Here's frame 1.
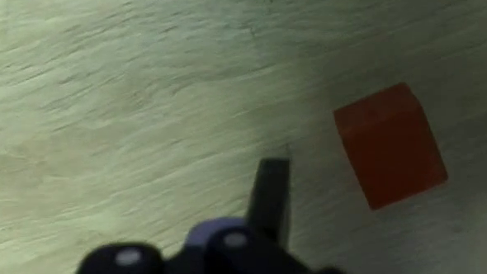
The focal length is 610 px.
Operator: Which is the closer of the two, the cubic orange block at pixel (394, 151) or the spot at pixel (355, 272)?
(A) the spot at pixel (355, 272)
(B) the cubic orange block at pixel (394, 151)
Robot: (B) the cubic orange block at pixel (394, 151)
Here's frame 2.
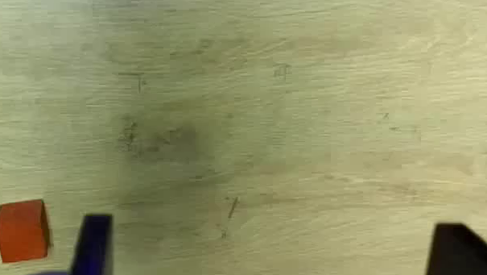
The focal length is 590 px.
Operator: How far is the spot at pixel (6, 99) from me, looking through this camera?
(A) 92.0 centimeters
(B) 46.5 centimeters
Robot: (B) 46.5 centimeters
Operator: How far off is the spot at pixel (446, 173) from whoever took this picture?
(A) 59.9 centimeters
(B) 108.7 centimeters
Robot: (A) 59.9 centimeters
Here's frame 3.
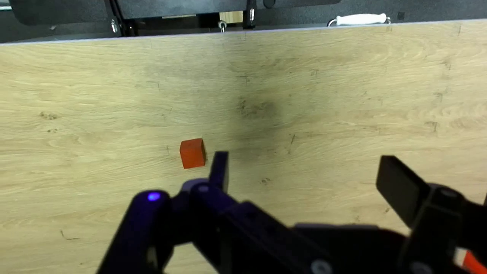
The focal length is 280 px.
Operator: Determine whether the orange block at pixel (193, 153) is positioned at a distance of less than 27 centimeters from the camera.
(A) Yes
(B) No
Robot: (B) No
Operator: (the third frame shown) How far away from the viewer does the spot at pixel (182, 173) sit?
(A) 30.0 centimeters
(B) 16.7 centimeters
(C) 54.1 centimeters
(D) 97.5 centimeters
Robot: (C) 54.1 centimeters
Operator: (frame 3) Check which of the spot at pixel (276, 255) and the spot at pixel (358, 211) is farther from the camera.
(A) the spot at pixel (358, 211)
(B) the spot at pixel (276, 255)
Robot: (A) the spot at pixel (358, 211)
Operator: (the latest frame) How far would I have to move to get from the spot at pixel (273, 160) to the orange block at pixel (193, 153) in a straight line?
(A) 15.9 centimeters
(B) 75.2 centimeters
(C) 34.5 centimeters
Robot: (A) 15.9 centimeters
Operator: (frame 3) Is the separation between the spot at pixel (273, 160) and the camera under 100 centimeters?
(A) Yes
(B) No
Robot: (A) Yes
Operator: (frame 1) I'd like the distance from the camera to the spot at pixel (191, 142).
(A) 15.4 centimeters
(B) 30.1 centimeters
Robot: (B) 30.1 centimeters
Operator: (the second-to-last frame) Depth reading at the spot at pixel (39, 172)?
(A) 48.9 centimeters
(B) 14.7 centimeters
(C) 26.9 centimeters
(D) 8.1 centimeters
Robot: (A) 48.9 centimeters
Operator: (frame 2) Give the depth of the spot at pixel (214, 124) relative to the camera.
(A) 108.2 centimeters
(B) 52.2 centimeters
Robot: (B) 52.2 centimeters
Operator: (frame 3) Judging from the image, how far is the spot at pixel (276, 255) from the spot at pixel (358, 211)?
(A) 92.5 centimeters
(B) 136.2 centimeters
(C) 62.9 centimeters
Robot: (C) 62.9 centimeters
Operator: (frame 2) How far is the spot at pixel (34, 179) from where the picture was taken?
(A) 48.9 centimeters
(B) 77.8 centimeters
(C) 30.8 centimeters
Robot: (A) 48.9 centimeters
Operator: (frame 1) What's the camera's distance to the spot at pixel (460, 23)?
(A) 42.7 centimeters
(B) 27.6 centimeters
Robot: (B) 27.6 centimeters
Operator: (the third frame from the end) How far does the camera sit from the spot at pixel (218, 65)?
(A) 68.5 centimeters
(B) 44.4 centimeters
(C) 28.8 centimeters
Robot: (C) 28.8 centimeters
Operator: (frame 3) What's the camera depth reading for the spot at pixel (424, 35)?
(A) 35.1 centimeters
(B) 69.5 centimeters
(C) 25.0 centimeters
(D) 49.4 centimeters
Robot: (D) 49.4 centimeters
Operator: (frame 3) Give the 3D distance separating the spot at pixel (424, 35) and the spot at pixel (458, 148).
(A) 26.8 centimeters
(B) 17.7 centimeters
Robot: (A) 26.8 centimeters
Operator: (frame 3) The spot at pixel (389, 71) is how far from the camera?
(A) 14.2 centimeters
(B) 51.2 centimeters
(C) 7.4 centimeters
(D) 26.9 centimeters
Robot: (B) 51.2 centimeters
